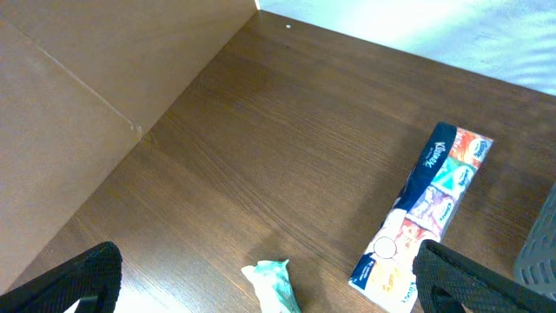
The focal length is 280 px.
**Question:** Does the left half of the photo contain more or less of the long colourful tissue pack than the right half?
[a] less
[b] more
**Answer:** [a] less

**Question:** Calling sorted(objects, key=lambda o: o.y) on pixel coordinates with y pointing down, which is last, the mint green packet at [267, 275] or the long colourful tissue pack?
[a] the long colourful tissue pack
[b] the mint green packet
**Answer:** [b] the mint green packet

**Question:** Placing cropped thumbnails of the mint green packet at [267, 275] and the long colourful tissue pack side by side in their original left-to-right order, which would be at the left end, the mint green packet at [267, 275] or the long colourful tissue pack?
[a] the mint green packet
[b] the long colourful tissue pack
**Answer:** [a] the mint green packet

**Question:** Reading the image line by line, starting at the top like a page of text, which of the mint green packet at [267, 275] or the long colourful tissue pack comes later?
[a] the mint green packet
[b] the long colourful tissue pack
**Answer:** [a] the mint green packet

